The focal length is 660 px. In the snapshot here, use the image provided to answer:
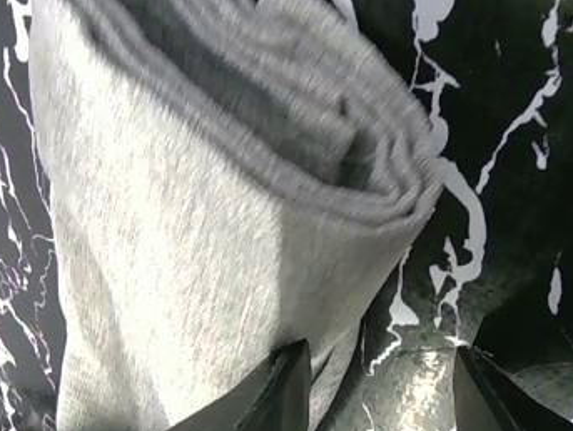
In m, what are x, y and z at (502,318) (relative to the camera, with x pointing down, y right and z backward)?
(0.022, 0.046, -0.136)

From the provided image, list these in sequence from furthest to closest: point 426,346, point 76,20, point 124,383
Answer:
point 124,383 > point 426,346 > point 76,20

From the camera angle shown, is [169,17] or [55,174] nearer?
[169,17]

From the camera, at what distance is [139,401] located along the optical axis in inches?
8.10

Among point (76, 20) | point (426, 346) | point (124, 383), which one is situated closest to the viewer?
point (76, 20)

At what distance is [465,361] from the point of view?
0.404 feet

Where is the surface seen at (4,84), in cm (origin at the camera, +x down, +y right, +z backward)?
(-4.1, -8.9, -22.7)

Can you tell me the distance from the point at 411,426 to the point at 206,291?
6.7 centimetres

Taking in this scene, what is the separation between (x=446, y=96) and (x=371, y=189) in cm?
2.3

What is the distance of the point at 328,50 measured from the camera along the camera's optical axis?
0.442ft

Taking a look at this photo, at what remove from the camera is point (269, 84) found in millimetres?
133

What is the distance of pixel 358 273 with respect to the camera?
0.126m

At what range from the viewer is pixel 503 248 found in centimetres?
13.0

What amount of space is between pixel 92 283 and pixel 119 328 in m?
0.016

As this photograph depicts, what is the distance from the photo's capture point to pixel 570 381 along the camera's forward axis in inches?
5.11

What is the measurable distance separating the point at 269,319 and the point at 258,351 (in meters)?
0.011

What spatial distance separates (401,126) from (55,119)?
0.075 m

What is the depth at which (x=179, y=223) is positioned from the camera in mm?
138

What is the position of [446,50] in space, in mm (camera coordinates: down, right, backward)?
(-31, 30, -123)

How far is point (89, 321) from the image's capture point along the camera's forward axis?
0.198 m

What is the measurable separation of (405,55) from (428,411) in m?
0.088

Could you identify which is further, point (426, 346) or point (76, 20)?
point (426, 346)

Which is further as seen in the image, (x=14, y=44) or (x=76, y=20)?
(x=14, y=44)
